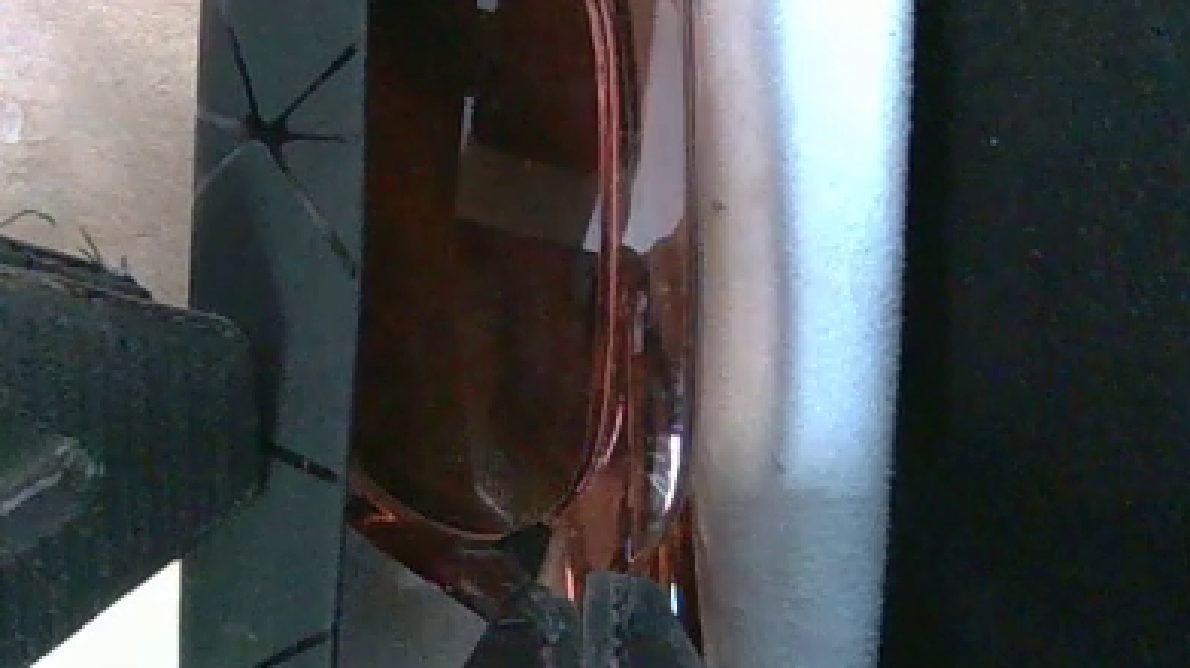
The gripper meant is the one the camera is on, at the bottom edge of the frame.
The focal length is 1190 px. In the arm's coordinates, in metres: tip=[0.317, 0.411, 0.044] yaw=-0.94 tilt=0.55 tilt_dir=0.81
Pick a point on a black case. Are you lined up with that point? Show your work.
Black case: at (1036, 447)
Going straight down, the gripper lands at: (582, 650)
Error right in the image ≈ 0.035 m
Error up in the image ≈ 0.016 m
Image right, in the arm's axes = (cos(yaw), sin(yaw)) = (cos(-0.94), sin(-0.94)) = (0.590, -0.808)
Image up, in the arm's axes = (-sin(yaw), cos(yaw)) = (0.808, 0.590)
Move = error right × image right + error up × image up = 0.035 × (0.590, -0.808) + 0.016 × (0.808, 0.590) = (0.034, -0.019) m
New position = tip + move = (0.317, 0.411) + (0.034, -0.019) = (0.351, 0.392) m
Length of the move = √(0.034² + (-0.019)²) = 0.039 m
Lined up (within 0.02 m)? 0.039 ≥ 0.02, so no
